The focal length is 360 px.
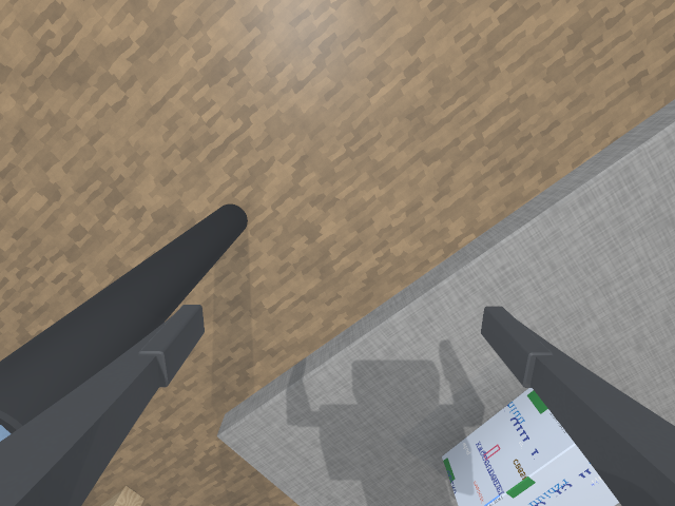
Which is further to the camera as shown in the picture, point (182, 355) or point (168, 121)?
point (168, 121)

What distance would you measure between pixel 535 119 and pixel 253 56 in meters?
0.74

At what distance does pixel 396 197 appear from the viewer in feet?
3.24

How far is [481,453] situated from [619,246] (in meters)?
0.19

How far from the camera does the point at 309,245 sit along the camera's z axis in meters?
1.03

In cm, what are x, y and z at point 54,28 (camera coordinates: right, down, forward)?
(-67.2, -53.2, 84.3)

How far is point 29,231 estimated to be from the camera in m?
1.00

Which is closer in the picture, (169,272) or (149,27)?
(169,272)

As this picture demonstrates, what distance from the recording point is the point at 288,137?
0.93 metres

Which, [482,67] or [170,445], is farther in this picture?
[170,445]

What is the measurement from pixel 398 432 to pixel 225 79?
2.914 ft

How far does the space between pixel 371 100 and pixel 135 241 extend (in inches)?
30.11

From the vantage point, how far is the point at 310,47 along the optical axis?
86.5 cm

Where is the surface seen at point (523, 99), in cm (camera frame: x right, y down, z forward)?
(47.8, -39.4, 91.1)

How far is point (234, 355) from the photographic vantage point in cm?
115.0

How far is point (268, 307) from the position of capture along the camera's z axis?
1.09m

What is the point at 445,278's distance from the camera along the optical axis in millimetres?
264
